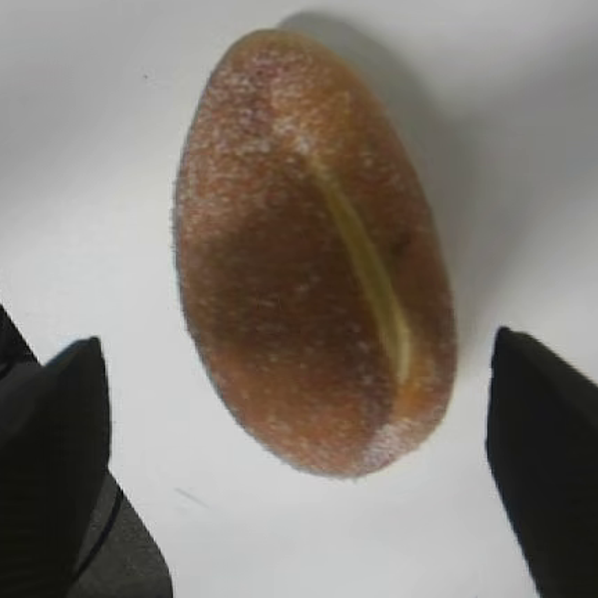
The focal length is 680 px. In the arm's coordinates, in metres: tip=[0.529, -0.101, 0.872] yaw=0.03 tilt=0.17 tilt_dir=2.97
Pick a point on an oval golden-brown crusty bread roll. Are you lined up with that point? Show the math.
Oval golden-brown crusty bread roll: at (317, 299)
Where the gripper would land: (311, 328)
Gap right in the picture: about 0.001 m
Gap up in the picture: about 0.006 m
Picture right, in the arm's axes = (cos(yaw), sin(yaw)) = (cos(0.03), sin(0.03)) = (1.000, 0.030)
Picture up, in the arm's axes = (-sin(yaw), cos(yaw)) = (-0.030, 1.000)
Move = gap right * picture right + gap up * picture up = 0.001 * (1.000, 0.030) + 0.006 * (-0.030, 1.000) = (0.001, 0.006) m
New position = tip + move = (0.529, -0.101) + (0.001, 0.006) = (0.530, -0.095) m
Distance to move = sqrt(0.001^2 + 0.006^2) = 0.006 m
Lined up (within 0.02 m)? 0.006 < 0.02, so yes
